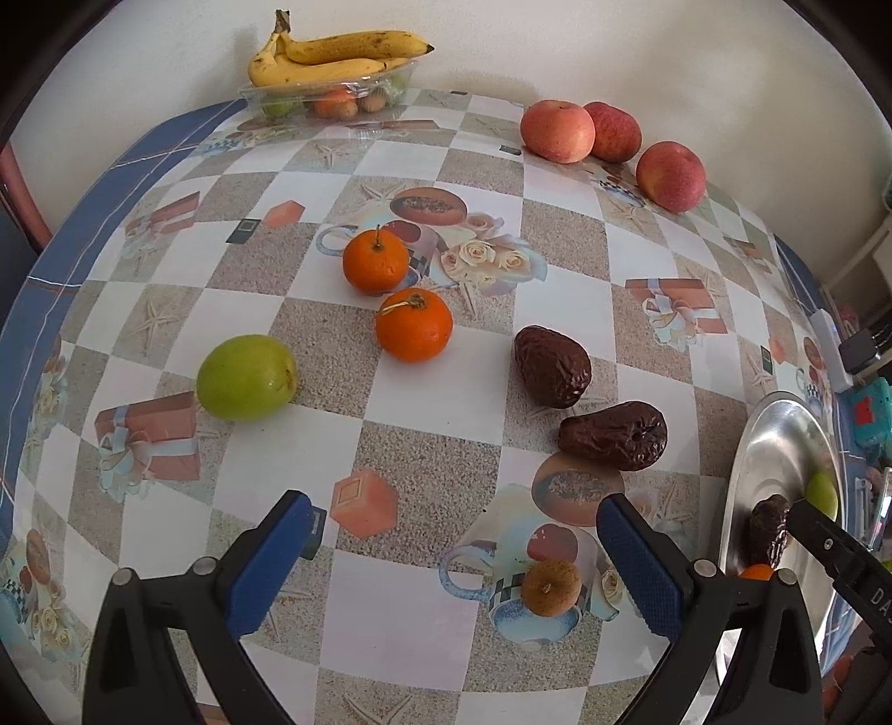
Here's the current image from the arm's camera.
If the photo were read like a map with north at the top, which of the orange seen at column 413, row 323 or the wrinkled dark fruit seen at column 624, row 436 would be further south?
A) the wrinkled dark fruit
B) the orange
A
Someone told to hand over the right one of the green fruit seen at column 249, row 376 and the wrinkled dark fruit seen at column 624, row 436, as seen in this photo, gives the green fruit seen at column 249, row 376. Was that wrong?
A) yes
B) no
A
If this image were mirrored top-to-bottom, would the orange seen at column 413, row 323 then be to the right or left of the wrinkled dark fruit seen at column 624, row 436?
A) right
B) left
B
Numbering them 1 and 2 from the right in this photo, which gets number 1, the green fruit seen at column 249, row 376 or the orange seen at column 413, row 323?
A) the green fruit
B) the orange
B
